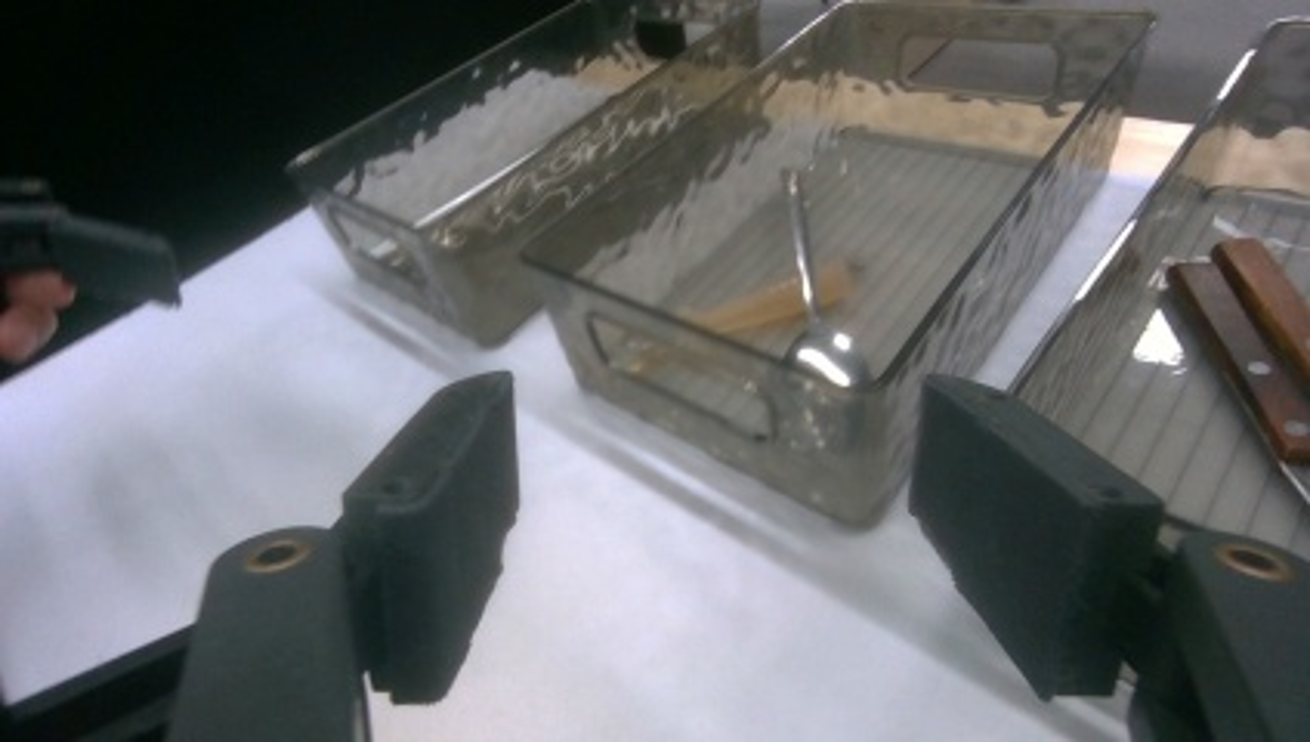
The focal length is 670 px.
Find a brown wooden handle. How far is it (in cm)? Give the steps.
Position in the image: (1252, 366)
Opposite edges: (1224, 375), (1268, 346)
Size in pixels = √((1268 − 1224)² + (375 − 346)²) = 53 px
Physical size ≈ 1.9 cm
Distance = focal length × physical size ÷ size in pixels = 670 × 1.9 ÷ 53 = 24.0 cm
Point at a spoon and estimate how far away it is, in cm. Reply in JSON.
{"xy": [826, 353], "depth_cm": 28.3}
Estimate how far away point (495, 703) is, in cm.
22.0
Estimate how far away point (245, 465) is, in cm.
32.3
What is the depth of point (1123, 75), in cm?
28.3
